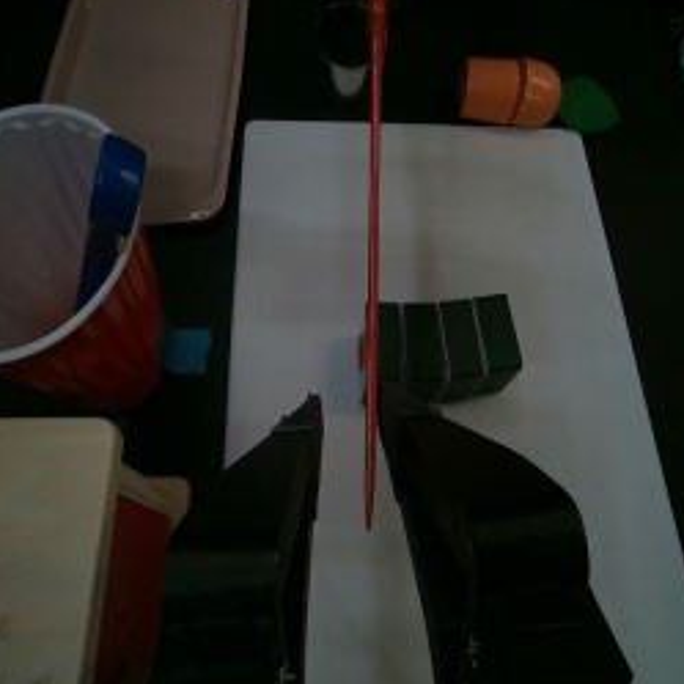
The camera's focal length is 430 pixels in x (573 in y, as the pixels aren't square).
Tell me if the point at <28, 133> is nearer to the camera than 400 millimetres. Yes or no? yes
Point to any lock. I can't spot any lock.
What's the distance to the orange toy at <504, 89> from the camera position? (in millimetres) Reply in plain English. The z-distance from the camera to the orange toy at <504, 89> is 336 millimetres.
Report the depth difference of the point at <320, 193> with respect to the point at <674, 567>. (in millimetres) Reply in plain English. The difference in camera distance, the point at <320, 193> minus the point at <674, 567>, is 75 millimetres.
